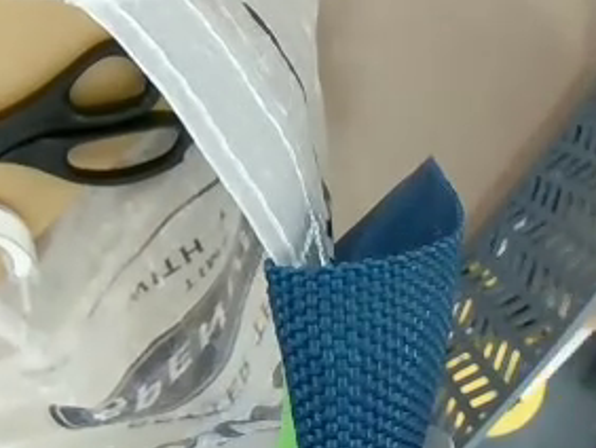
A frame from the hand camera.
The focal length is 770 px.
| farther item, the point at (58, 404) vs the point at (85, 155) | the point at (58, 404) |
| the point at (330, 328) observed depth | 9 cm |
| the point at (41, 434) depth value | 36 cm |
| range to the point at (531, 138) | 40 cm |
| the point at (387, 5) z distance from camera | 37 cm |
